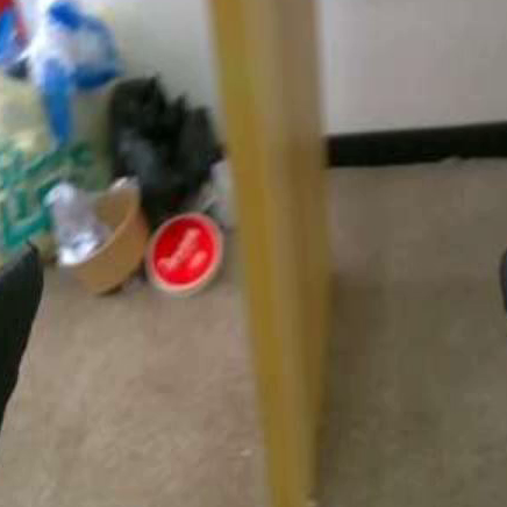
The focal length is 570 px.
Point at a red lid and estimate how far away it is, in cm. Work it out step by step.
Position in the image: (186, 247)
Edge pixels: (147, 254), (221, 254)
Apparent span = 221 - 147 = 74 px
Physical span: about 12.0 cm
Distance from the camera = focal length * physical span / apparent span = 570 * 12.0 / 74 = 92.4 cm
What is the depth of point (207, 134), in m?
1.002
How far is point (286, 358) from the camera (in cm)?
44.1
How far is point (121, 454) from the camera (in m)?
0.675
